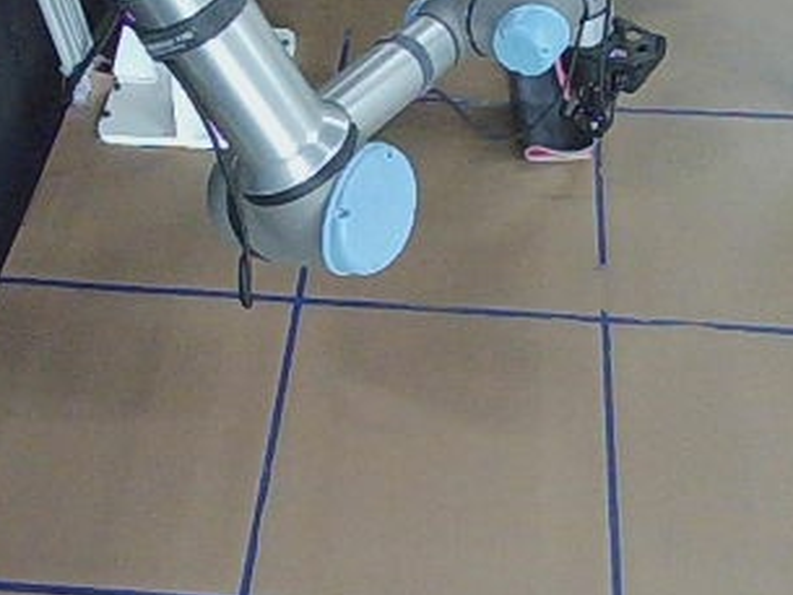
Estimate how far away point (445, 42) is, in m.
1.122
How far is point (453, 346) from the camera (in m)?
1.217
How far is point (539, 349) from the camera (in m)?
1.214
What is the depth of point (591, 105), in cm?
128.9
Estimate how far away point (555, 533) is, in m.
1.070
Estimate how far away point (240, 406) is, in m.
1.165
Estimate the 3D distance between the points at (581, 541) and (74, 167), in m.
0.893
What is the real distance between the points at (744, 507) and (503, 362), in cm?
33.1
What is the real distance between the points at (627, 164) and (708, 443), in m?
0.461
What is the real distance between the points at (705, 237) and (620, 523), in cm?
45.3
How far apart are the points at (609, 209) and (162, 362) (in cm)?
64.4
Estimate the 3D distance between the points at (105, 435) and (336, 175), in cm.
52.7
